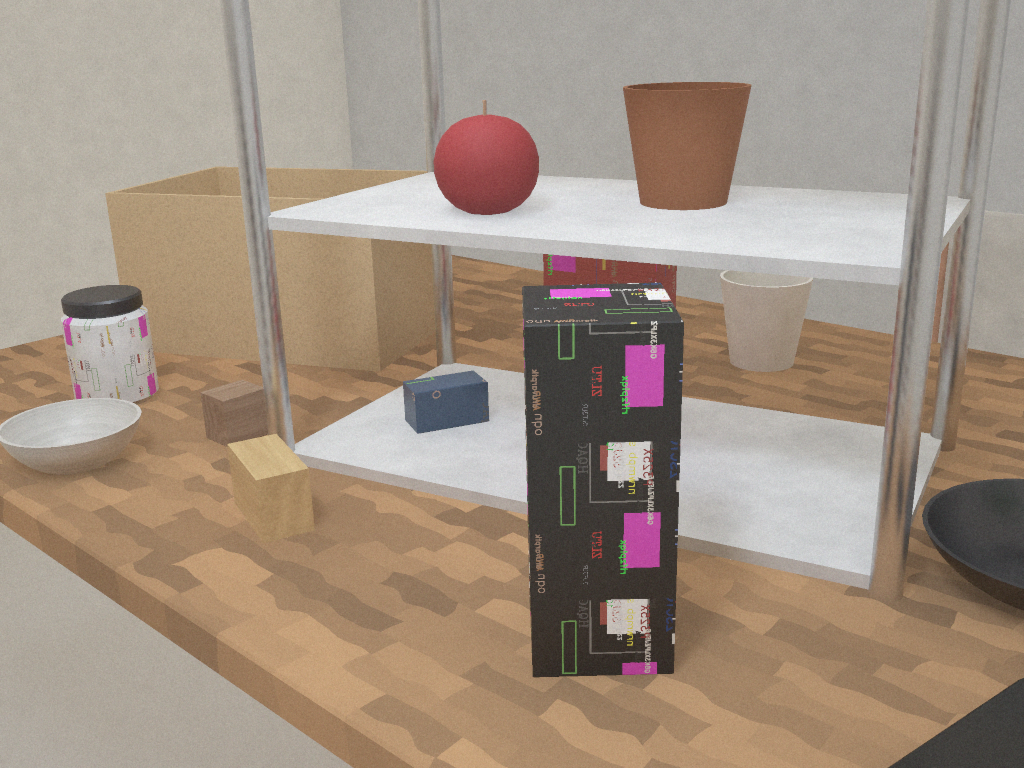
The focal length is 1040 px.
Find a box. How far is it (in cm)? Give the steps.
Location: (602, 476)
Edge pixels: (602, 284), (611, 674)
Size in pixels = sqrt((611 - 602)^2 + (674 - 284)^2) = 390 px
Physical size ≈ 20.5 cm
Distance from the camera = focal length * physical size / size in pixels = 1040 * 20.5 / 390 = 54.7 cm
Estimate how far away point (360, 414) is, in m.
0.902
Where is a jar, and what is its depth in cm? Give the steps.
Location: (109, 343)
Edge pixels: (66, 352), (151, 340)
Size in pixels = sqrt((151 - 66)^2 + (352 - 340)^2) = 86 px
Physical size ≈ 7.4 cm
Distance from the camera = focal length * physical size / size in pixels = 1040 * 7.4 / 86 = 89.5 cm
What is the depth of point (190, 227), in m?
1.057
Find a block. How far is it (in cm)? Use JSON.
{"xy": [234, 412], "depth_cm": 85.9}
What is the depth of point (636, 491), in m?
0.516
